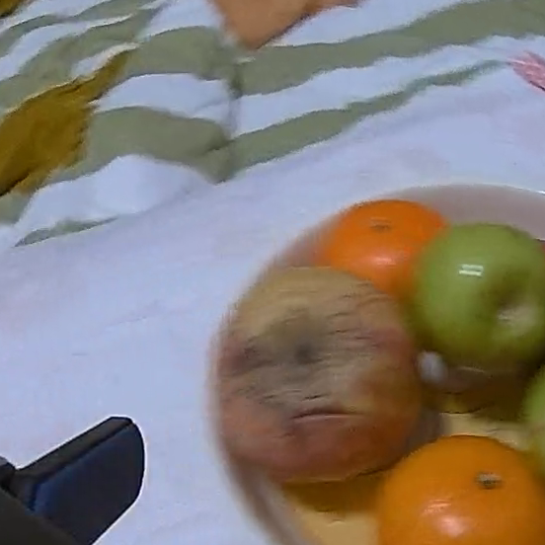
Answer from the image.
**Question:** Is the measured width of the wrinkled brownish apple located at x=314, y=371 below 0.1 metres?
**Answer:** Yes

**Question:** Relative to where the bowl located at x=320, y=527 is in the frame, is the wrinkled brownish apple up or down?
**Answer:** Up

